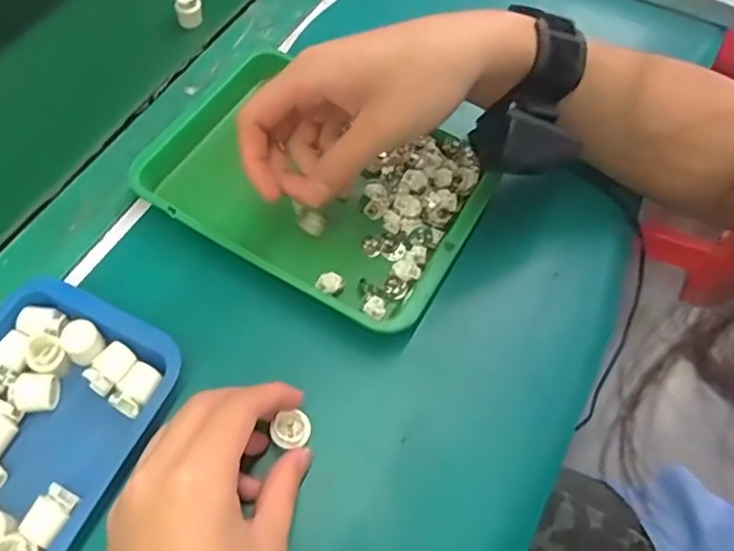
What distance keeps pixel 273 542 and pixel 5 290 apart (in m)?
0.24

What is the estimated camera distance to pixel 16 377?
12.79 inches

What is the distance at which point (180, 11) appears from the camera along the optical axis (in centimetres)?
49.2

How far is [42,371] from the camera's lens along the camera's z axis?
1.077ft

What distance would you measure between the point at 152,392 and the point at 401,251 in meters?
0.18

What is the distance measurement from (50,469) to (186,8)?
1.232 ft

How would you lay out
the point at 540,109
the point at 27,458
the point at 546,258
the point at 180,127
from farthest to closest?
the point at 546,258, the point at 180,127, the point at 540,109, the point at 27,458

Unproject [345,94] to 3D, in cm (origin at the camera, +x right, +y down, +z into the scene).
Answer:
(-1.3, -9.7, 32.2)

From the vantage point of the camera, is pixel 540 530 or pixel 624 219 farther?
pixel 540 530

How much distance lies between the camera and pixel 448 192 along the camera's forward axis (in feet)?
1.39

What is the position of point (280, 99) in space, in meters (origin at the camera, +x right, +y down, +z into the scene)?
(-0.048, -0.095, 0.322)

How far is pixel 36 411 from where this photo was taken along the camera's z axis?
1.059 ft

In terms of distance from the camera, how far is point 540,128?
0.36 metres

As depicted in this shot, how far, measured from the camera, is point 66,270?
38.6 centimetres

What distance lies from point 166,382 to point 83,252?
0.403 ft

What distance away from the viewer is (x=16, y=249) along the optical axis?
381 millimetres

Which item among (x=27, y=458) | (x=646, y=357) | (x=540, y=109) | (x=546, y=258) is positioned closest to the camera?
(x=27, y=458)

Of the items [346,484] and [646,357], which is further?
[646,357]

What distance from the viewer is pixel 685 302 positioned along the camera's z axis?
1204 millimetres

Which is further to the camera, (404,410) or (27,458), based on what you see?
(404,410)

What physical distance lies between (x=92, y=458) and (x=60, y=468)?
0.67 inches

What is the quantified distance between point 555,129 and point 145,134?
0.927 feet

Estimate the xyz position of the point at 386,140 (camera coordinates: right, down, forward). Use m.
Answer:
(0.009, -0.074, 0.334)
